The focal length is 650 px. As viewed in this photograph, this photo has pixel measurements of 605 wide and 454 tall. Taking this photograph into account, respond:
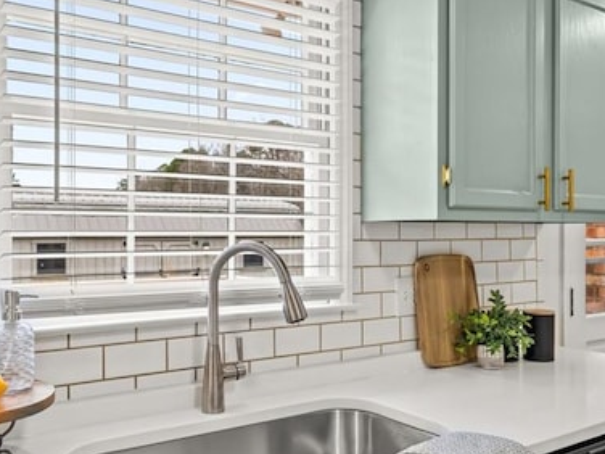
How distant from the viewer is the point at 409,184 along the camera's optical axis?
189 centimetres

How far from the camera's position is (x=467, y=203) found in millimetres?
1851

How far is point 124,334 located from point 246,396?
39 centimetres

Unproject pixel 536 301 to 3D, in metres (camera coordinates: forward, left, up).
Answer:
(2.62, -0.93, -0.30)

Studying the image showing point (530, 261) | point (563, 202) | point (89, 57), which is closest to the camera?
point (89, 57)

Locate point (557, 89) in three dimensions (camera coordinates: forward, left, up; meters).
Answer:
(2.08, -0.79, 0.43)

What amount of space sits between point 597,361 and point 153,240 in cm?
156

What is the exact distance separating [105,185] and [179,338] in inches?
17.2

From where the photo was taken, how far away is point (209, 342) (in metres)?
1.60

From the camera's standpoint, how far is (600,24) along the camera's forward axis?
224 cm

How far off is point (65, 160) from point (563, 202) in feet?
4.92

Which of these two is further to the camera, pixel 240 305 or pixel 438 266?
pixel 438 266

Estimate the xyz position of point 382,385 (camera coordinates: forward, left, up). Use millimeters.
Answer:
(1904, -233, -467)

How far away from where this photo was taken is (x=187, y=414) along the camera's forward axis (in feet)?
5.21

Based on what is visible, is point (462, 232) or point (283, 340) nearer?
point (283, 340)

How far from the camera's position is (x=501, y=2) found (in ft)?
6.39

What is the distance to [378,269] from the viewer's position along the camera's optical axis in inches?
82.2

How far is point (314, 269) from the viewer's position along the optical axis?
1998mm

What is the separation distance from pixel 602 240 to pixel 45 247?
99.5 inches

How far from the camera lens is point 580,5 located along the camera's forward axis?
2167 mm

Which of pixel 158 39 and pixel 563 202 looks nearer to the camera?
pixel 158 39

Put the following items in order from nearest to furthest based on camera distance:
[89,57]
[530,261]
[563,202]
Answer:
[89,57] → [563,202] → [530,261]

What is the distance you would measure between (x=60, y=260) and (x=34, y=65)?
0.46m
